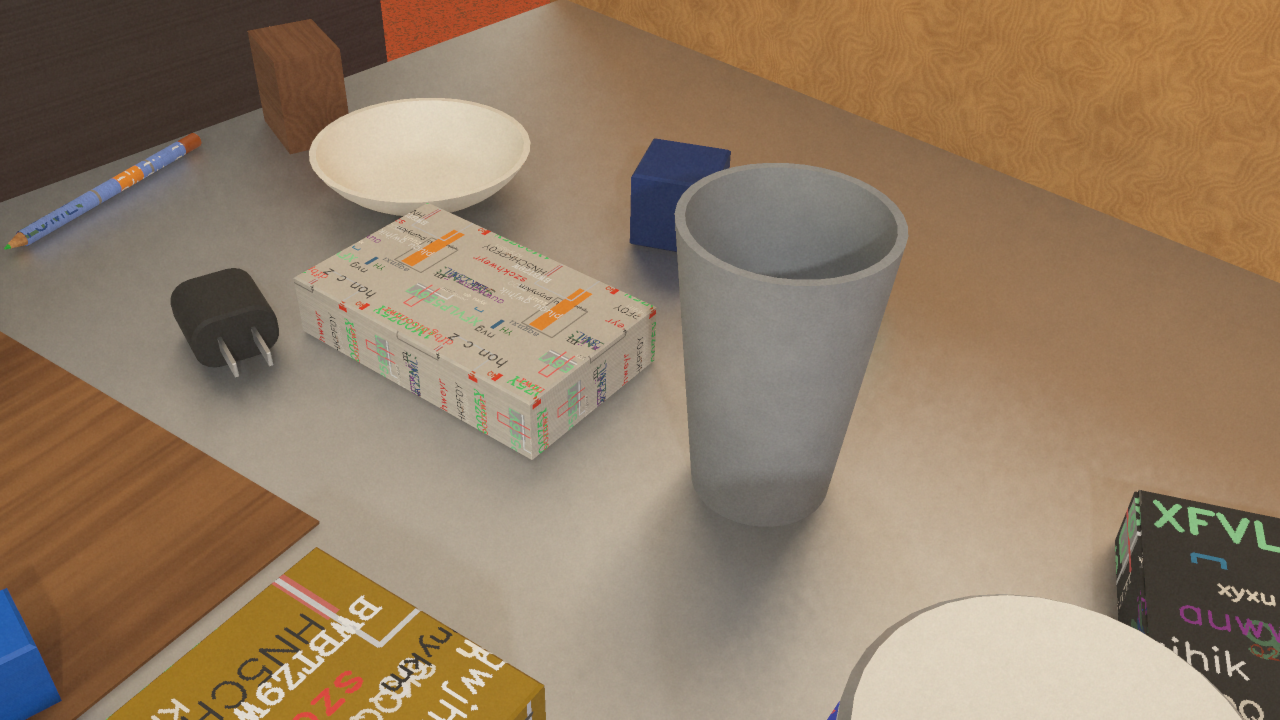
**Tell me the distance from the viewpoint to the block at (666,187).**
496 millimeters

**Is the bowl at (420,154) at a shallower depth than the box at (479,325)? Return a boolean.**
false

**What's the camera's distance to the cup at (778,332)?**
328 millimeters

